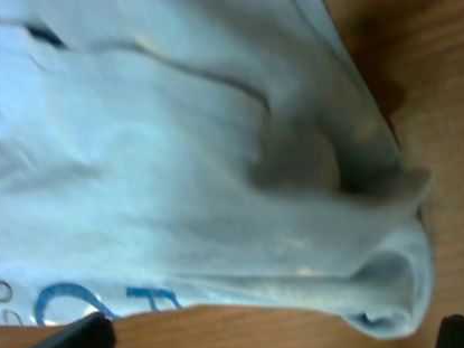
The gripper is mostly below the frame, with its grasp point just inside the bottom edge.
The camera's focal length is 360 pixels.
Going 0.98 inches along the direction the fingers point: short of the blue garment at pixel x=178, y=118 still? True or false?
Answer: True
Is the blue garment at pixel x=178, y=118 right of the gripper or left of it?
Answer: Left
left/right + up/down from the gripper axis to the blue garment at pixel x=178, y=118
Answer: Left: 1.4 inches / up: 1.7 inches
